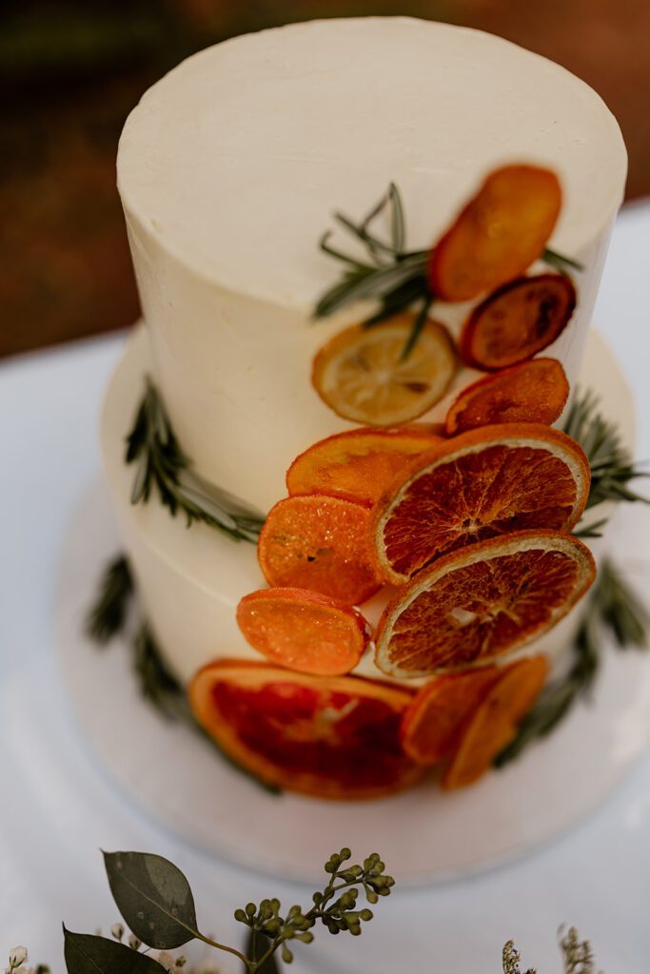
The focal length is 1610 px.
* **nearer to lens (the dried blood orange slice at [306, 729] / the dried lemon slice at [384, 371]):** dried lemon slice
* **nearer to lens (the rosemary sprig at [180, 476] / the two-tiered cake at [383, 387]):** two-tiered cake
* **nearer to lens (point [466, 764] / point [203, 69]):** point [203, 69]
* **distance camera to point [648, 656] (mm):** 647
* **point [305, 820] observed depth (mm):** 604
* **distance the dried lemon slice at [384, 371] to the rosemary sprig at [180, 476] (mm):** 119
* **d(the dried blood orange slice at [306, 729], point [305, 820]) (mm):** 50
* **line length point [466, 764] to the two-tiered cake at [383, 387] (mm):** 187
